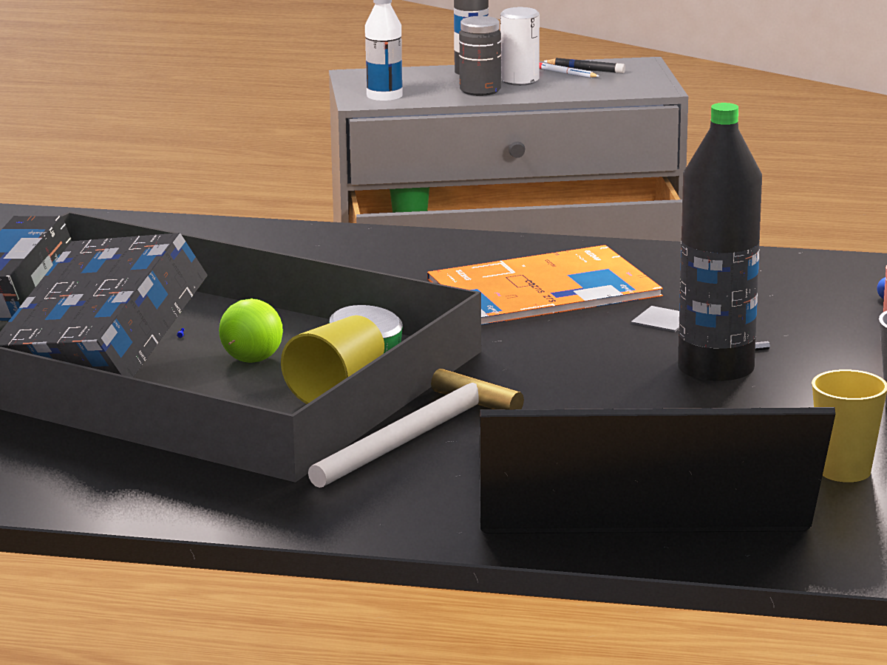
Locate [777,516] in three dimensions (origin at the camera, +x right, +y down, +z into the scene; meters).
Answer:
(0.328, 0.182, 2.394)

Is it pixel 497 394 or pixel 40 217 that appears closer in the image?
pixel 497 394

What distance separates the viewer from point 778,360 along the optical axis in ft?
9.244

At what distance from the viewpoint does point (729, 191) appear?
8.785ft

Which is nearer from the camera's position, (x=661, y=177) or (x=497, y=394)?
(x=497, y=394)

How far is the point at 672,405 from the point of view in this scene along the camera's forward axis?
8.866ft

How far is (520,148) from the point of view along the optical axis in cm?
404.1

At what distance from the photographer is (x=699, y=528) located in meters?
2.411

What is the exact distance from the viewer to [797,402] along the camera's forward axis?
2.706m

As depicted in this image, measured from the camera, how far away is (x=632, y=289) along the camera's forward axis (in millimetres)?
3003

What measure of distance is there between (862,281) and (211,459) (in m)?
0.924

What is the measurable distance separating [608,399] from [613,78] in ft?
5.099

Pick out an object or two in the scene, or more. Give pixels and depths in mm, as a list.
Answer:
- cup (329,355): 2760 mm
- box (27,256): 2848 mm

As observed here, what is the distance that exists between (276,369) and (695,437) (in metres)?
0.680

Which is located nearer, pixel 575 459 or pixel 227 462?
pixel 575 459

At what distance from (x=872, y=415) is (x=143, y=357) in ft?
2.606

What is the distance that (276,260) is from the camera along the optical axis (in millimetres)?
2953

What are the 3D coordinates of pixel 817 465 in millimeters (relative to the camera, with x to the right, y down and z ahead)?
(357, 126, 2316)
